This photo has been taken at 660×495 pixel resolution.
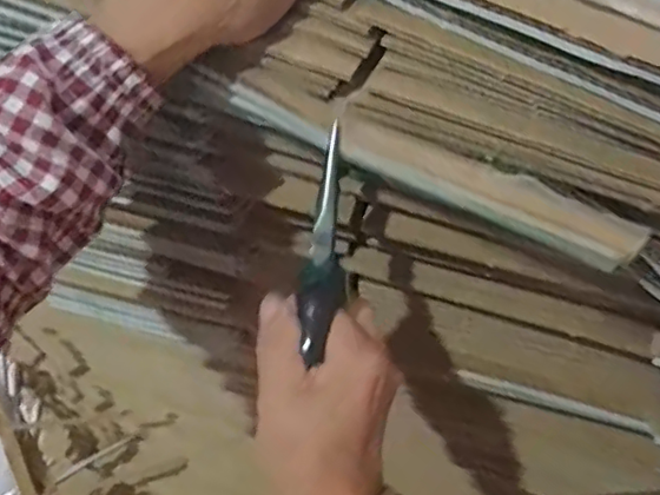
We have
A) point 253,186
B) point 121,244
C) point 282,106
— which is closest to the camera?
point 282,106

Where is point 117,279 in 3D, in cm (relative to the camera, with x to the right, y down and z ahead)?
(-14.9, 2.3, 47.5)

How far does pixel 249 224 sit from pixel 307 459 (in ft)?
0.550

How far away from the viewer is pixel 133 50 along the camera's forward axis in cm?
28.6

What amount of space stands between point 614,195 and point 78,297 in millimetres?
384

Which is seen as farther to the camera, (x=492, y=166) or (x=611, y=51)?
(x=492, y=166)

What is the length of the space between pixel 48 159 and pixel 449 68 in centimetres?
17.9

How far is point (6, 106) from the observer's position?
0.258 m

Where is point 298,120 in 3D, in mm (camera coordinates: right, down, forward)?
(-16, -63, 339)

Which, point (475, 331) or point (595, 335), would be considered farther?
point (475, 331)

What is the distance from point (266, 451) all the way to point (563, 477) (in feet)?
1.323

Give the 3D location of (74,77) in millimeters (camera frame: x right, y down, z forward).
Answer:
(-104, -69, 275)

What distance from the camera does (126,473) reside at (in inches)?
33.44

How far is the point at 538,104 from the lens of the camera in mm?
301

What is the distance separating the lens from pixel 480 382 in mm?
461

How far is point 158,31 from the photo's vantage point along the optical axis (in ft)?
0.946

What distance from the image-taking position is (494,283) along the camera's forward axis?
416 mm

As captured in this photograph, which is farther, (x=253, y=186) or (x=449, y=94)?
(x=253, y=186)

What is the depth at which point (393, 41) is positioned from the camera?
0.318 meters

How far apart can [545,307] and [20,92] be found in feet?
1.027

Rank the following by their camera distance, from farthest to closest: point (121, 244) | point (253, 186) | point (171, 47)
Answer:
1. point (121, 244)
2. point (253, 186)
3. point (171, 47)

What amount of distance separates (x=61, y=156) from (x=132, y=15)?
0.234 ft

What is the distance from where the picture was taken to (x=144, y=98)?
0.293 metres
